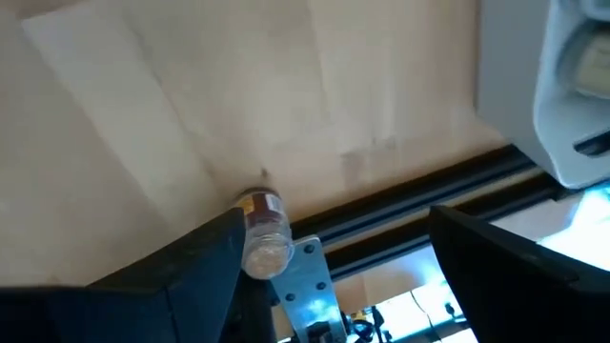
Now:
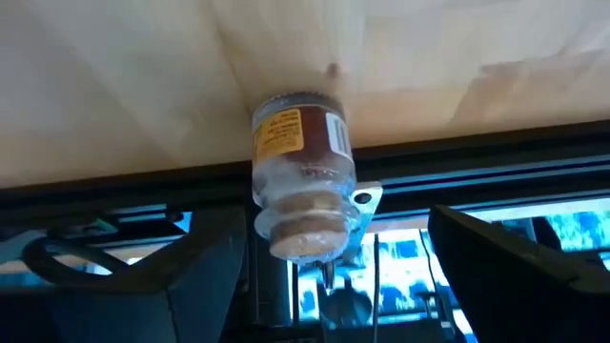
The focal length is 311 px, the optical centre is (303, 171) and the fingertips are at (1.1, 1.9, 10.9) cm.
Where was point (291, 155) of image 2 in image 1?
[248, 216]
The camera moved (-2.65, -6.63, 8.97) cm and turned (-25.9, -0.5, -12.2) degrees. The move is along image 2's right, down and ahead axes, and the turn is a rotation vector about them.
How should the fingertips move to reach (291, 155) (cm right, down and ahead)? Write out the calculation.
Same point in image 1: (248, 216)
Lens distortion: small
With the camera's turn undone = (248, 216) rotated by (25.9, 0.5, 12.2) degrees = (255, 60)
Parallax in y = 60 - 155 = -95 px
Pixels from centre = 60 - 171 = -111 px
Depth = (focal length · move down - pixels from centre · move ahead) / parallax = (311 · (-6.63) - (-111) · 8.97) / (-95) = (-2061.93 - (-995.67)) / (-95) = -1066.26 / (-95) = 11.2 cm
Right of the camera = (x - centre x) · depth / focal length = (291 - 303) · 11.2 / 311 = -0.4 cm
Down from the camera = (y - centre y) · depth / focal length = (155 - 171) · 11.2 / 311 = -0.6 cm
Offset = (right, down, depth) - fingertips = (-0.4, -0.6, 11.2) - (1.1, 1.9, 10.9) = (-1.5, -2.5, 0.3) cm
Would closing now pinch that exact spot? no
